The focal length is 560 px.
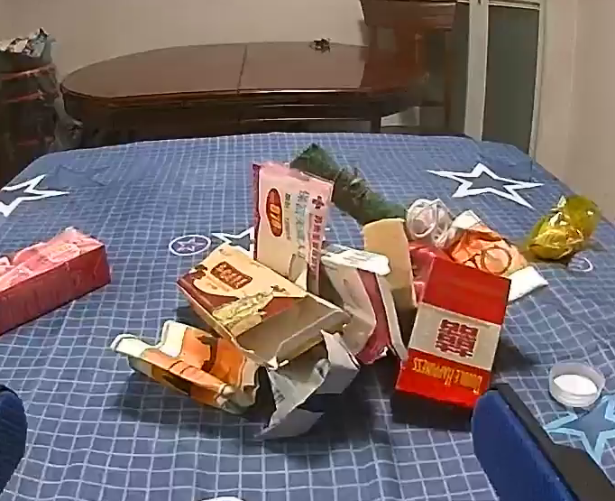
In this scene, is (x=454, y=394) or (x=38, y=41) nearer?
(x=454, y=394)

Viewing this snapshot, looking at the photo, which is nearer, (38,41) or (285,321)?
(285,321)

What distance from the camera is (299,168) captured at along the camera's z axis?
1.264ft

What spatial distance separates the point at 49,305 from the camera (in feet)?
1.349

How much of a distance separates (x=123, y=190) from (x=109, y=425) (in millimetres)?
400

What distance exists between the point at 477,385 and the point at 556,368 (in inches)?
3.28

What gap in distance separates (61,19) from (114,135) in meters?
1.248

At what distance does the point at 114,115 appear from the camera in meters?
1.195

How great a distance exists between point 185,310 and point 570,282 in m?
0.336

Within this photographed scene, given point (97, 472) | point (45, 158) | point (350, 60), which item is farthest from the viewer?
point (350, 60)

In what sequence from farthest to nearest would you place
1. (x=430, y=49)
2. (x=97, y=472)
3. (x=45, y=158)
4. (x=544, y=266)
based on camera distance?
(x=430, y=49) > (x=45, y=158) > (x=544, y=266) > (x=97, y=472)

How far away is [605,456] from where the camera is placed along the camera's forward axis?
28.1cm

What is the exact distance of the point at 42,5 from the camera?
204.8 cm

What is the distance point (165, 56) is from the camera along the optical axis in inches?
73.88

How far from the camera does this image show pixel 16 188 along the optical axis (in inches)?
26.22

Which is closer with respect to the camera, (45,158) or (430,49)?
(45,158)

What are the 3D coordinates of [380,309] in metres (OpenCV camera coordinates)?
(0.042, 0.033, 0.313)

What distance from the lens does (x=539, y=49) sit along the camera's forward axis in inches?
91.79

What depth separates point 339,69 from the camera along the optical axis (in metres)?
1.519

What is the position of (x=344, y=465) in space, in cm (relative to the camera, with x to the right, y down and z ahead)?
(2.2, 11.8, 28.9)

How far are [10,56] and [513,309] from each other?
7.008 feet

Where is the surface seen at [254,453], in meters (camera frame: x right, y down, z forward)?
(-0.028, 0.114, 0.296)

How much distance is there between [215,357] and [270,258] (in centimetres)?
9.6
